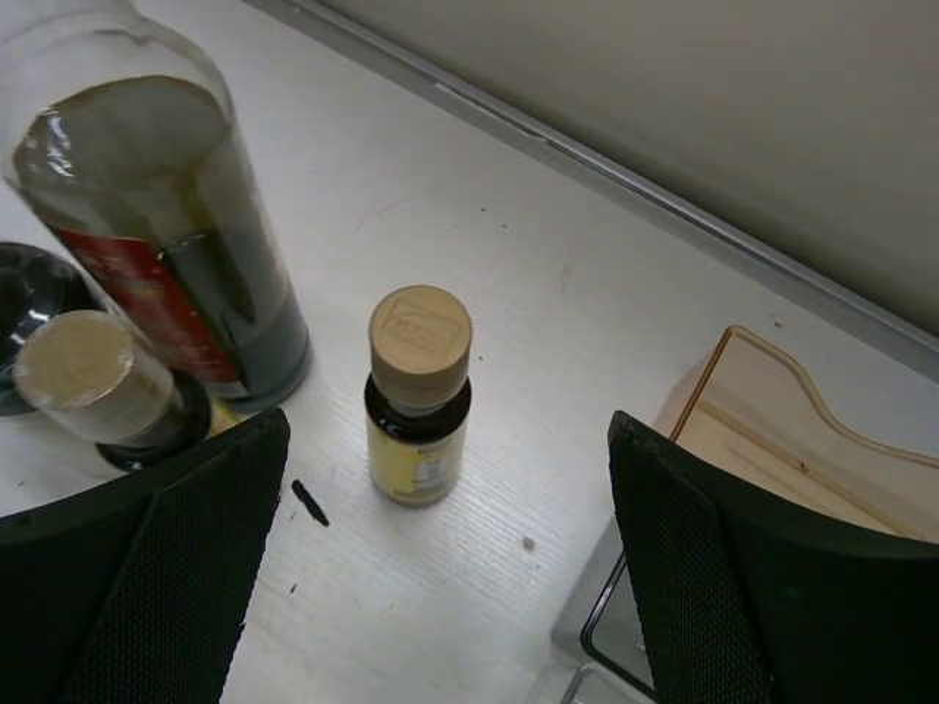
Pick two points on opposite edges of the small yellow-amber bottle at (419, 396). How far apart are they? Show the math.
Physical size ≈ 3.4 cm
Edges: (365, 395), (469, 397)
Apparent size = √((469 − 365)² + (397 − 395)²) = 104 px
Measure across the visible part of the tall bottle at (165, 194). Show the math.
Physical size ≈ 5.8 cm
Edges: (53, 231), (248, 167)
Apparent size = √((248 − 53)² + (231 − 167)²) = 205 px
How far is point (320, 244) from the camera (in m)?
0.34
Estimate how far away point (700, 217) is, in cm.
39.9
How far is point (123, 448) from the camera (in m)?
0.17
